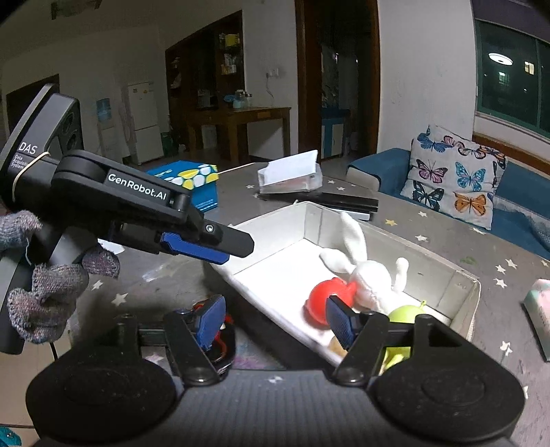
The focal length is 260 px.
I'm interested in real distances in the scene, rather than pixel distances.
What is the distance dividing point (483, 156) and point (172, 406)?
69.01 inches

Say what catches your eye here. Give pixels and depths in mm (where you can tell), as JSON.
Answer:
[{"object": "blue sofa", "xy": [378, 169], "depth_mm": 1273}, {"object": "white fridge", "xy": [144, 120], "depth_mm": 3510}, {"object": "dark window", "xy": [508, 76]}, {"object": "butterfly cushion", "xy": [454, 178], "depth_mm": 1229}]

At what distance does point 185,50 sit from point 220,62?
3.579 ft

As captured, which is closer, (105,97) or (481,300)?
(481,300)

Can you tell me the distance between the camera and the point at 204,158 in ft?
11.160

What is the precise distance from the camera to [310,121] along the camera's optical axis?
2.457 m

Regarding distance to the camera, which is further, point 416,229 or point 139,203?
point 416,229

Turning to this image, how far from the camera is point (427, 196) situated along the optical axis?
51.51 inches

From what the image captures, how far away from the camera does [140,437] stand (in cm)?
3.1

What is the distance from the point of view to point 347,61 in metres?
3.187

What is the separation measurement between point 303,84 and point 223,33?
5.264 ft

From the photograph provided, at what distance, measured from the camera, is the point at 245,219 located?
50.4 cm

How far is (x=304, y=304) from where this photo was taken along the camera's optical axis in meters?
0.302

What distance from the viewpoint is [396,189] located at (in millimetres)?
1414

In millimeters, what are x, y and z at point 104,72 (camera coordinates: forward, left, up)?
(2892, 2893, 2795)

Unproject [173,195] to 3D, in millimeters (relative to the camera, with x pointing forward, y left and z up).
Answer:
(134, 57, 23)

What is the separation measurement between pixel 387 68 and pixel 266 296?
209.5 centimetres

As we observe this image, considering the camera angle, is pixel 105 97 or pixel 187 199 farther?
pixel 105 97
